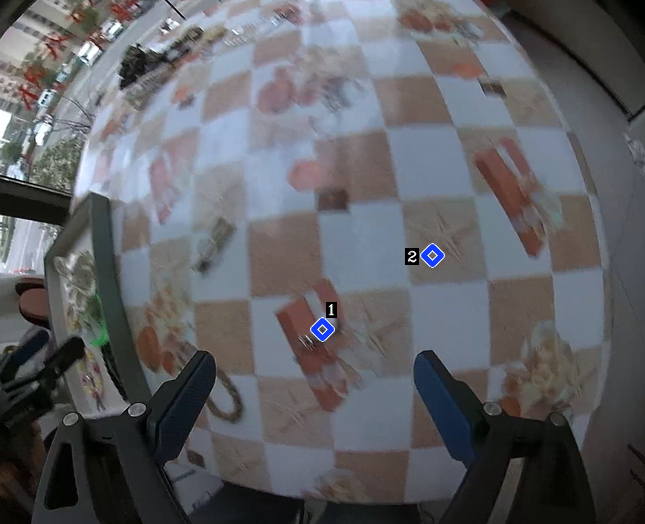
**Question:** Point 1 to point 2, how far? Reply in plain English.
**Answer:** Best guess: 9.9 centimeters.

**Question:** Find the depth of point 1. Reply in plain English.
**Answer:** Depth: 19.6 centimeters.

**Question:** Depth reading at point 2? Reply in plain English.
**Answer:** About 18.4 centimeters.

